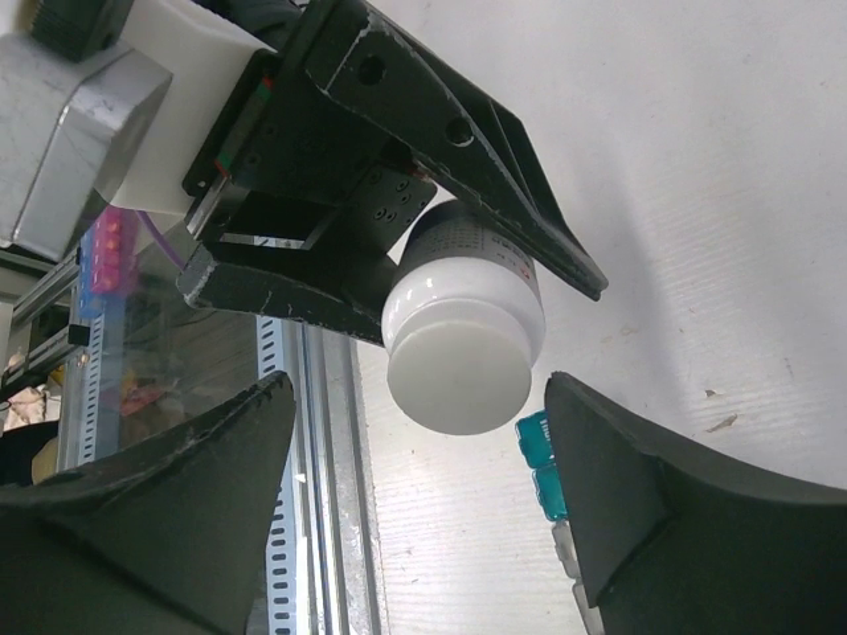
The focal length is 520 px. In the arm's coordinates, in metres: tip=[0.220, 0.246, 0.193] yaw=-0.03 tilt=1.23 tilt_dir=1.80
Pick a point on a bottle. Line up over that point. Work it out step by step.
Bottle: at (463, 314)
Spot straight below the gripper: (420, 382)
Gap right in the image ≈ 0.021 m
Gap up in the image ≈ 0.014 m
Image right, in the arm's axes = (cos(yaw), sin(yaw)) = (cos(-0.03), sin(-0.03)) = (1.000, -0.030)
Image up, in the arm's axes = (-sin(yaw), cos(yaw)) = (0.030, 1.000)
Move = gap right × image right + gap up × image up = 0.021 × (1.000, -0.030) + 0.014 × (0.030, 1.000) = (0.021, 0.013) m
New position = tip + move = (0.220, 0.246) + (0.021, 0.013) = (0.241, 0.259) m
Distance to move = √(0.021² + 0.013²) = 0.025 m
Lined up before the move (within 0.02 m)? 0.025 ≥ 0.02, so no
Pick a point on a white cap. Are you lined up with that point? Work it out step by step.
White cap: at (459, 367)
Spot straight below the gripper: (420, 382)
Gap right in the image ≈ 0.016 m
Gap up in the image ≈ 0.001 m
Image right, in the arm's axes = (cos(yaw), sin(yaw)) = (cos(-0.03), sin(-0.03)) = (1.000, -0.030)
Image up, in the arm's axes = (-sin(yaw), cos(yaw)) = (0.030, 1.000)
Move = gap right × image right + gap up × image up = 0.016 × (1.000, -0.030) + 0.001 × (0.030, 1.000) = (0.016, 0.001) m
New position = tip + move = (0.220, 0.246) + (0.016, 0.001) = (0.236, 0.247) m
Distance to move = √(0.016² + 0.001²) = 0.016 m
Lined up (within 0.02 m)? 0.016 < 0.02, so yes
